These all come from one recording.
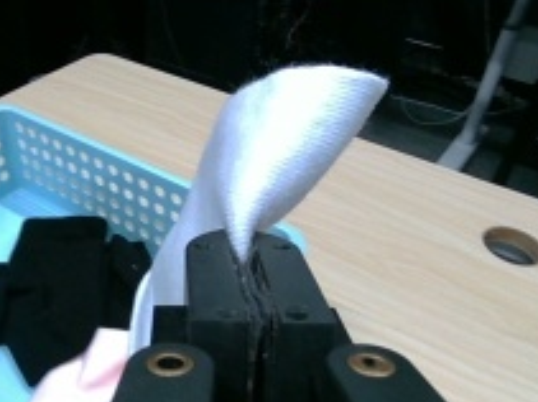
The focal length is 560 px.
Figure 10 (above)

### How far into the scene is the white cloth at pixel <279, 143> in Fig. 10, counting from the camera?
11.0 cm

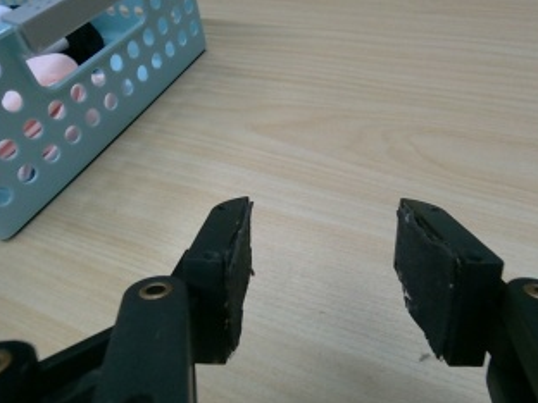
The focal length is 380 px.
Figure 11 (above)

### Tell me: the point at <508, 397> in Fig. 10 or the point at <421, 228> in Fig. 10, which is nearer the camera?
the point at <508, 397> in Fig. 10

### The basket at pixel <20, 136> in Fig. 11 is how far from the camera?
17.5 cm

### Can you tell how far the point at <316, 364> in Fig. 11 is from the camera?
13.3 cm

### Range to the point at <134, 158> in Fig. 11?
21.8 cm

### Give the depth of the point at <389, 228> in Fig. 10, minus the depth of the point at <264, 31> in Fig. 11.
20.1 cm

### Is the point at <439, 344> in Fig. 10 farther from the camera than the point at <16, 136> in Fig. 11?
yep

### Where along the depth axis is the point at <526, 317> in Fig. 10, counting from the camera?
43.5 cm

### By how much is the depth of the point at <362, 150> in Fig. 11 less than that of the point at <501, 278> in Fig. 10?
26.7 cm

